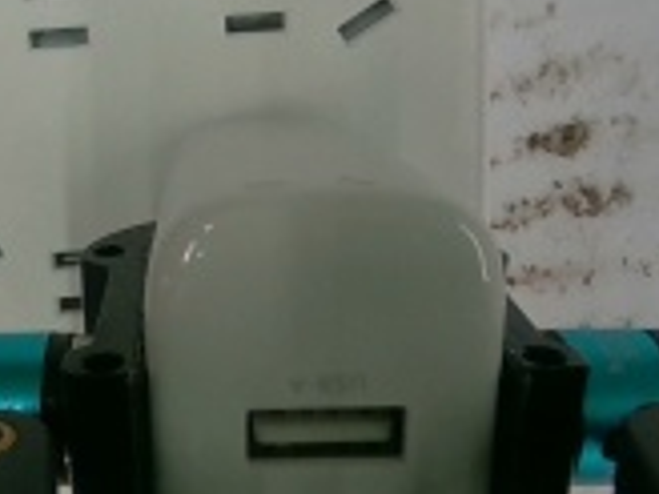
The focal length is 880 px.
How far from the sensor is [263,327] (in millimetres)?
74

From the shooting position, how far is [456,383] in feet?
0.26

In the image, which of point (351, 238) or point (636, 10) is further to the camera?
point (636, 10)

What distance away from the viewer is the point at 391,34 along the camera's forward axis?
4.50 inches

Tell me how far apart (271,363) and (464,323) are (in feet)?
0.06

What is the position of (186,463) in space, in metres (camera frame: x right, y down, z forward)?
(-0.013, 0.019, 0.077)

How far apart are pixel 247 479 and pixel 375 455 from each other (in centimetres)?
1.2

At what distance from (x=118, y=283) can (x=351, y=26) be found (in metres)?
0.04

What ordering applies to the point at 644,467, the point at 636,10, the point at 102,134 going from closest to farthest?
the point at 644,467 < the point at 102,134 < the point at 636,10

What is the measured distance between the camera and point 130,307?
84mm

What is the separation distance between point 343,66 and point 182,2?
2.2cm

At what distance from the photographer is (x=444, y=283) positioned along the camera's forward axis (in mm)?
76

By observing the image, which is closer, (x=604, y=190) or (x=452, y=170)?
(x=452, y=170)

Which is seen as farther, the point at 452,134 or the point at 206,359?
the point at 452,134

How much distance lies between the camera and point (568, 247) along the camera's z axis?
15.6cm

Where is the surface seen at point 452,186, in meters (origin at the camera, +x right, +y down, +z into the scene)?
(0.016, -0.008, 0.121)

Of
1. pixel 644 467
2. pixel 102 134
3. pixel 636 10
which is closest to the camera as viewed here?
pixel 644 467

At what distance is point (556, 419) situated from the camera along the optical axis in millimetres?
81

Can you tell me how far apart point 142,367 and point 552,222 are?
0.314ft

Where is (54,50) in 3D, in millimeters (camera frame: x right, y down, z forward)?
(-35, -25, 108)

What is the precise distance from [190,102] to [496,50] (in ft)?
0.19

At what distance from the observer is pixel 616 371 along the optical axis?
0.290 feet

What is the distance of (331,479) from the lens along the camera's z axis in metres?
0.08
